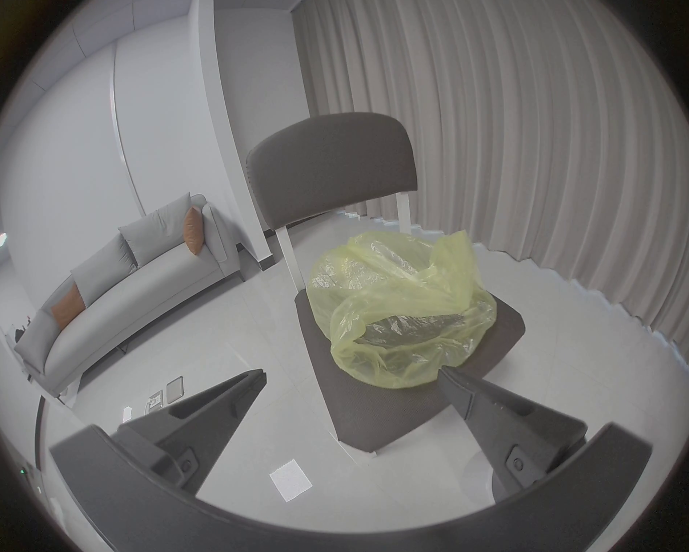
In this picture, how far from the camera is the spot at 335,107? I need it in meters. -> 1.561 meters
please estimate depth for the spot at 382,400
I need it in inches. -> 8.8 inches
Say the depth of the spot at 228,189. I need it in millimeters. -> 1180 millimeters
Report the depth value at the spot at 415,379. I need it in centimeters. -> 21.1 centimeters
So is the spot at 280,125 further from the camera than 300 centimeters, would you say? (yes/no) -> No
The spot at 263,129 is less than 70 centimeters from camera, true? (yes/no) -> No
